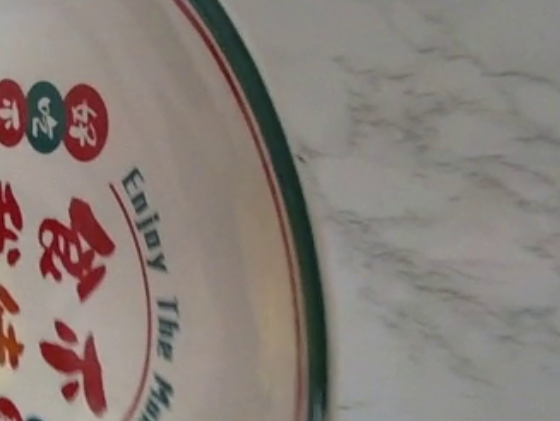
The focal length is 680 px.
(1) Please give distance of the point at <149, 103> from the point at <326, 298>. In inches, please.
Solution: The distance is about 9.0 inches.
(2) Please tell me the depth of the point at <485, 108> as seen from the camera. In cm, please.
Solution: 30.9 centimeters, roughly.
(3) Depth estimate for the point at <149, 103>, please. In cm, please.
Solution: Somewhere near 12.5 centimeters.
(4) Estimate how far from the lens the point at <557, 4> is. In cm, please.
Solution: It's 30.0 centimeters away.
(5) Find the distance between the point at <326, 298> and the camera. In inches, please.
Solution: Around 13.4 inches.
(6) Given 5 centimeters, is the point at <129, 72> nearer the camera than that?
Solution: No
